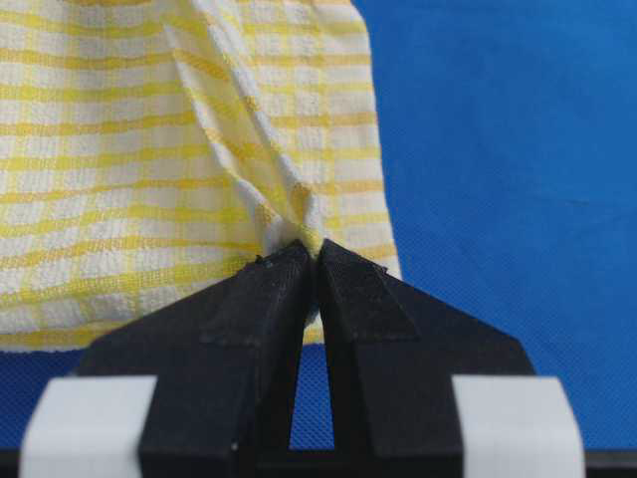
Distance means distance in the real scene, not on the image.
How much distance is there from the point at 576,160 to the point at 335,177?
0.10 meters

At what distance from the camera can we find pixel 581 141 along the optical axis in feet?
0.82

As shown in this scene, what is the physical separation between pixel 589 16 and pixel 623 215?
0.306ft

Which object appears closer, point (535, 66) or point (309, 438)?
point (309, 438)

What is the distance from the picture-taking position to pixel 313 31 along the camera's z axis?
241mm

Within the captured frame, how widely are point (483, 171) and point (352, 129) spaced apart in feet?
0.17

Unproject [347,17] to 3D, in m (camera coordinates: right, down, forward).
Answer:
(0.016, -0.083, 0.241)

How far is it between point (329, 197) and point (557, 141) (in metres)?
0.10

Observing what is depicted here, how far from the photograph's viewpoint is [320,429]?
200 mm

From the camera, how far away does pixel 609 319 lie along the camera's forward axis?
227 millimetres

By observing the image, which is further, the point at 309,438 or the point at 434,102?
the point at 434,102

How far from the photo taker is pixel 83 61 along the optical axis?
218 millimetres

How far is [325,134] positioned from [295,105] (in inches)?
0.64

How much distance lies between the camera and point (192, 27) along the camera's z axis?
21.0 cm

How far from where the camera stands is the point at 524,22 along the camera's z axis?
26.7 centimetres

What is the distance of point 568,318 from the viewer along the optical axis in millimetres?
225

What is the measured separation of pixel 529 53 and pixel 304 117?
0.10m

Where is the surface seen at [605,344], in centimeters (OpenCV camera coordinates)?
(10.6, 3.9, 22.4)

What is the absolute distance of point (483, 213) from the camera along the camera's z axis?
234 millimetres

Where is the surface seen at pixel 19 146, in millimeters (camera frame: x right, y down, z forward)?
(-93, -28, 204)
